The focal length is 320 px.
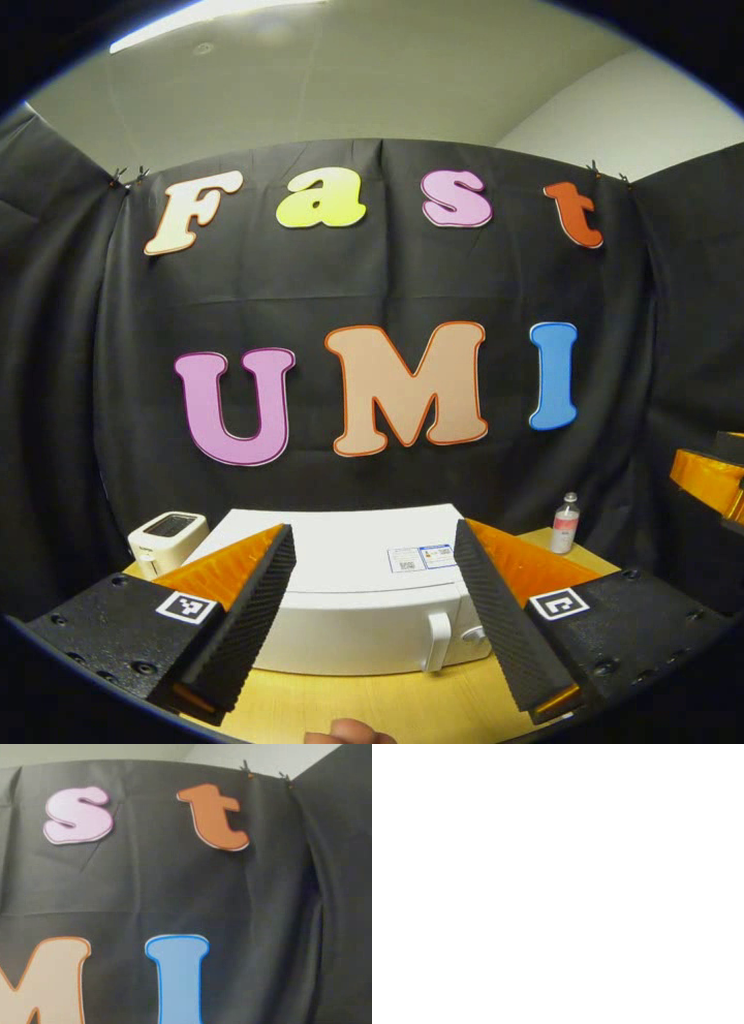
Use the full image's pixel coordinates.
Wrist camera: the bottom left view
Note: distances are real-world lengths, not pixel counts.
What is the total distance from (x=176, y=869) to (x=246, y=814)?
0.368m

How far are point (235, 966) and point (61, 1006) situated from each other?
44.8 cm

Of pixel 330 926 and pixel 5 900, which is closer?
pixel 5 900

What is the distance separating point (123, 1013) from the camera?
0.631m

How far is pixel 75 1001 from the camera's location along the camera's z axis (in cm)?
61.0

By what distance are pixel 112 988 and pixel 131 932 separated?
6.22 inches

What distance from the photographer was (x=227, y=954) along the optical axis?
77.0 centimetres

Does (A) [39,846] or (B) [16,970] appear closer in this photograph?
(B) [16,970]

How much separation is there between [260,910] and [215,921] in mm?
144

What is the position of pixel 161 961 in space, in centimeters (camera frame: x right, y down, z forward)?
(-5.5, 20.6, 71.2)

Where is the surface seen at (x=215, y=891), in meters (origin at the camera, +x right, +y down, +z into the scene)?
(0.078, 0.020, 0.835)

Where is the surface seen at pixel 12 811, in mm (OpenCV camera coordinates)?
(-486, -282, 819)

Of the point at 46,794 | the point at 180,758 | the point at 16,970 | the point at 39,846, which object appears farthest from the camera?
the point at 180,758

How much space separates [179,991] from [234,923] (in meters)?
0.250

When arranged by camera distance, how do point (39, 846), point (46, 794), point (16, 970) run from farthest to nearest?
1. point (46, 794)
2. point (39, 846)
3. point (16, 970)

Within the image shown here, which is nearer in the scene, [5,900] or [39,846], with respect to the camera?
[5,900]

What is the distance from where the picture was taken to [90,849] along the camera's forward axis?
811 mm

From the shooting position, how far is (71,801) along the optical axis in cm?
89.0

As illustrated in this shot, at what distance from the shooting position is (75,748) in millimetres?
1828

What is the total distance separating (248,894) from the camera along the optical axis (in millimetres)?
864

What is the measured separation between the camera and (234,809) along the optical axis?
0.995 m

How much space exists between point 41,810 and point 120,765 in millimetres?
347

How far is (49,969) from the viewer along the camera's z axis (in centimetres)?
62.7
